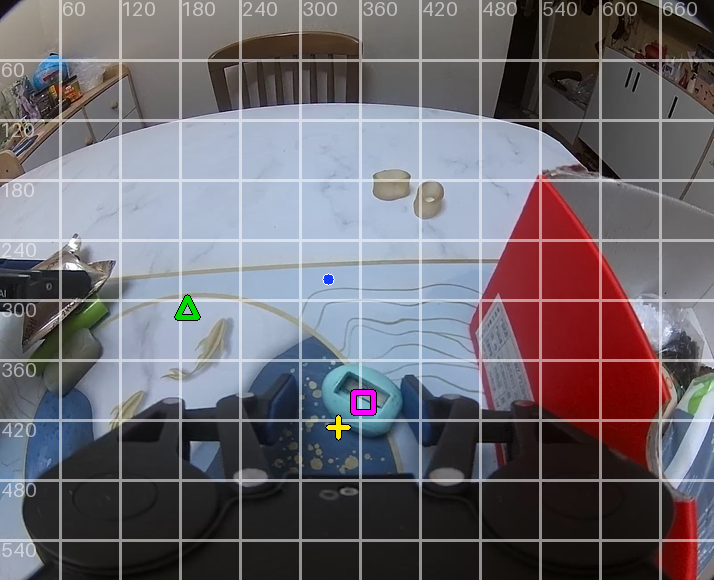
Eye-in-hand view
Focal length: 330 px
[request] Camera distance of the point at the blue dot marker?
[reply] 21.4 cm
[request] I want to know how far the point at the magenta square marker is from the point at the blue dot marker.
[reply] 9.2 cm
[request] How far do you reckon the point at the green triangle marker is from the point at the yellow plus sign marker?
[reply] 12.4 cm
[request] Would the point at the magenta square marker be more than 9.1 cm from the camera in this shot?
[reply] Yes
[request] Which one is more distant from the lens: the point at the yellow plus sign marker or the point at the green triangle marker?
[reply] The point at the green triangle marker
